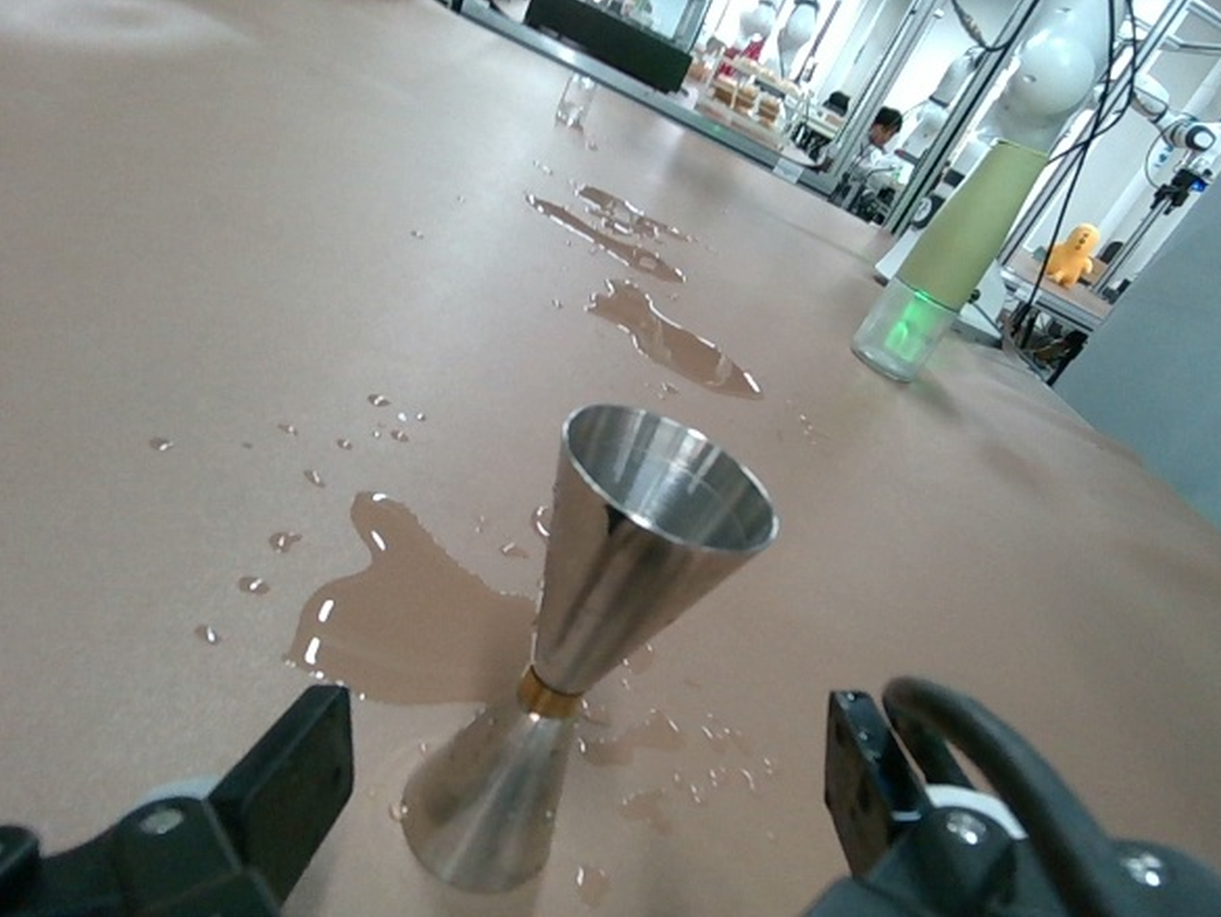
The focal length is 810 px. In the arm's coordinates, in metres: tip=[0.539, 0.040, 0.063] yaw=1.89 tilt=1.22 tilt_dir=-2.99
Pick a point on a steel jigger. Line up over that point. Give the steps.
Steel jigger: pixel (613, 561)
Where the gripper would land: (588, 731)
Offset right in the image: about -0.011 m (as if seen from straight overhead; perspective puts the point's pixel right of the landing spot)
Offset up in the image: about 0.006 m
Image right, in the arm's axes = (cos(yaw), sin(yaw)) = (cos(1.89), sin(1.89)) = (-0.314, 0.949)
Image up, in the arm's axes = (-sin(yaw), cos(yaw)) = (-0.949, -0.314)
Move = offset right * image right + offset up * image up = -0.011 * (-0.314, 0.949) + 0.006 * (-0.949, -0.314) = (-0.002, -0.012) m
New position = tip + move = (0.539, 0.040) + (-0.002, -0.012) = (0.537, 0.028) m
Distance to move = sqrt((-0.002)^2 + (-0.012)^2) = 0.012 m
Lined up already (within 0.02 m)? 0.012 < 0.02, so yes
